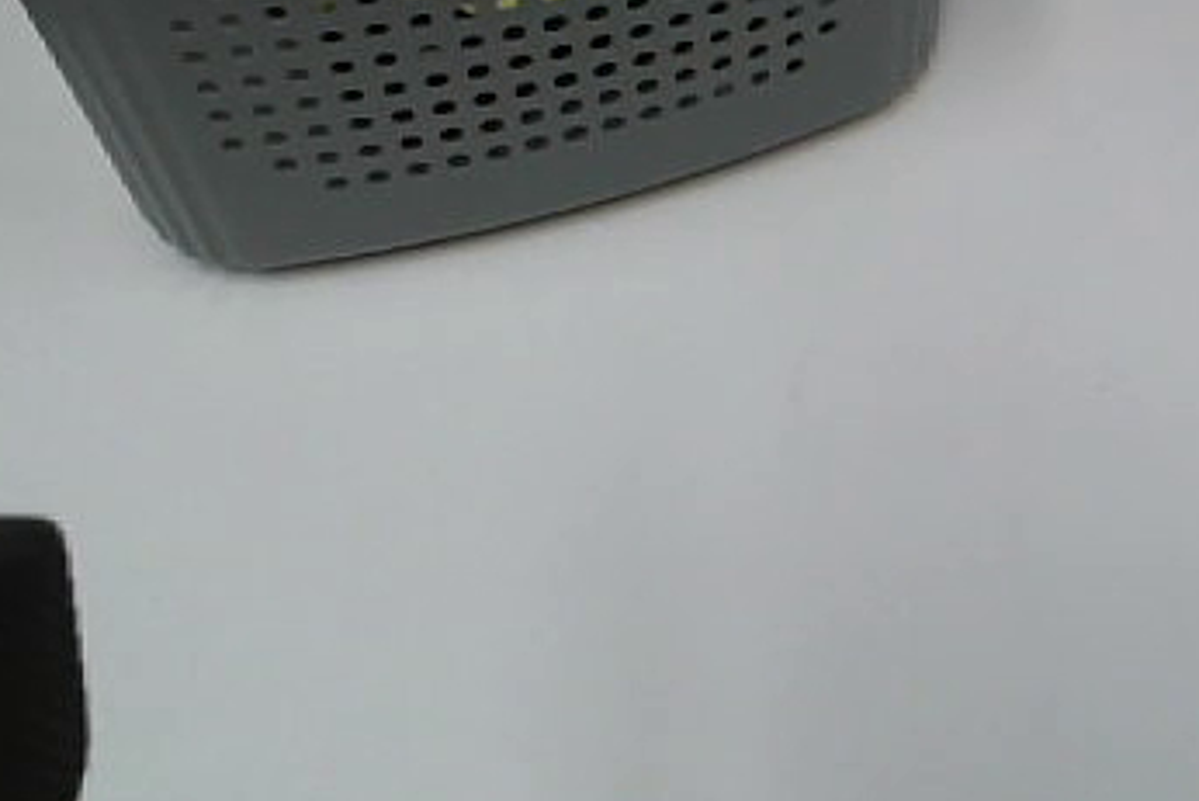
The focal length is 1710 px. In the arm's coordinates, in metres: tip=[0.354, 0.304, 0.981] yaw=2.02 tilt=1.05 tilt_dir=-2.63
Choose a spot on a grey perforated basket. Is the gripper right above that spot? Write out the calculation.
Grey perforated basket: at (542, 22)
Where the gripper would land: below the picture
Offset right in the picture ≈ -0.069 m
Offset up in the picture ≈ 0.236 m
Picture right, in the arm's axes = (cos(yaw), sin(yaw)) = (cos(2.02), sin(2.02)) = (-0.434, 0.901)
Picture up, in the arm's axes = (-sin(yaw), cos(yaw)) = (-0.901, -0.434)
Move = offset right × picture right + offset up × picture up = -0.069 × (-0.434, 0.901) + 0.236 × (-0.901, -0.434) = (-0.183, -0.165) m
Target = tip + move = (0.354, 0.304) + (-0.183, -0.165) = (0.171, 0.139) m
Length of the move = √((-0.183)² + (-0.165)²) = 0.246 m
Lined up (within 0.02 m)? 0.246 ≥ 0.02, so no
